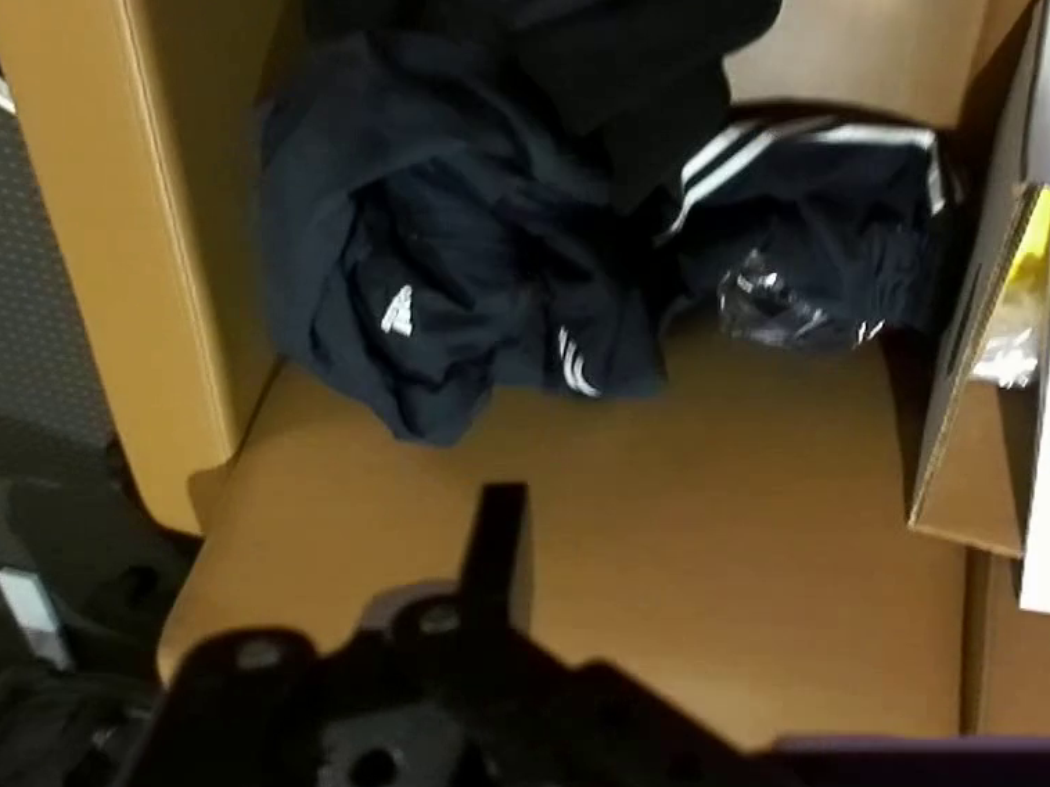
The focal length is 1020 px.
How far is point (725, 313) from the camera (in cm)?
77.3
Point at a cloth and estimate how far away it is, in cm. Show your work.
Pixel: (446, 243)
Opposite edges: (433, 37), (474, 413)
Span in the image = sqrt((474 - 433)^2 + (413 - 37)^2) = 378 px
Actual span: about 24.2 cm
Depth = focal length * actual span / span in the image = 1020 * 24.2 / 378 = 65.3 cm
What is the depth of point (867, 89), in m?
0.773
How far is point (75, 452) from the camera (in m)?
1.922
